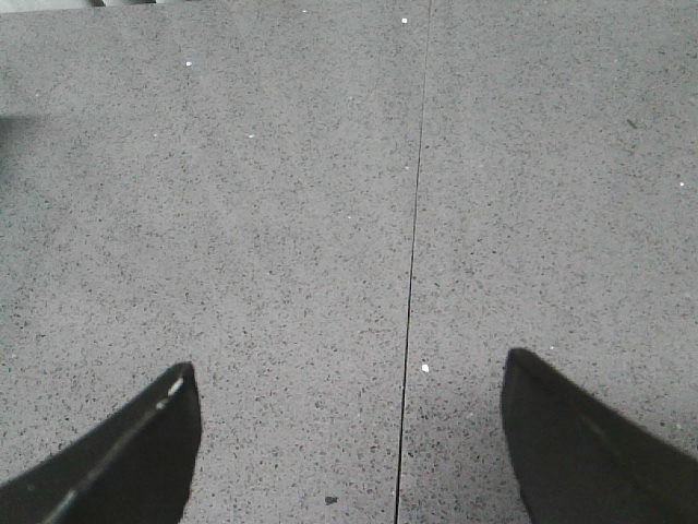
### Give me the depth of pixel [636, 213]. No need to be exact. Spell it out.
forty centimetres

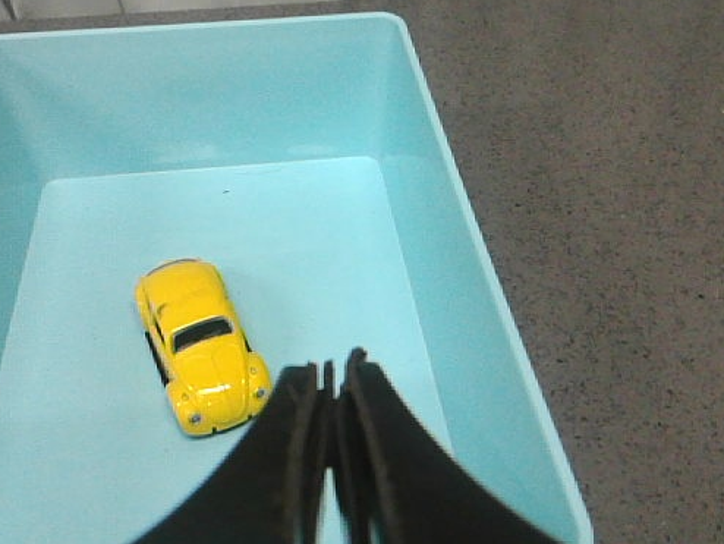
### Give me the depth of pixel [570, 163]. No need to be exact. Spell it out.
forty-nine centimetres

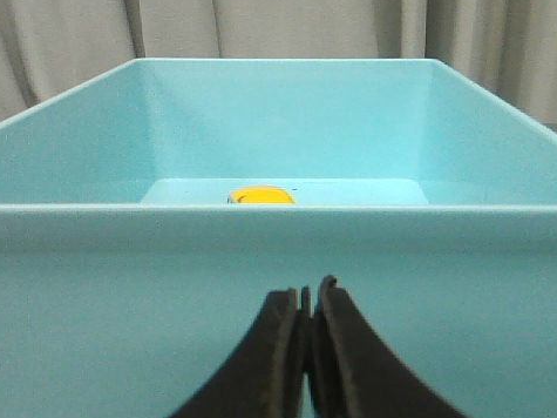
### Give me the depth of pixel [345, 191]. No need to be exact. Spell it out.
forty-six centimetres

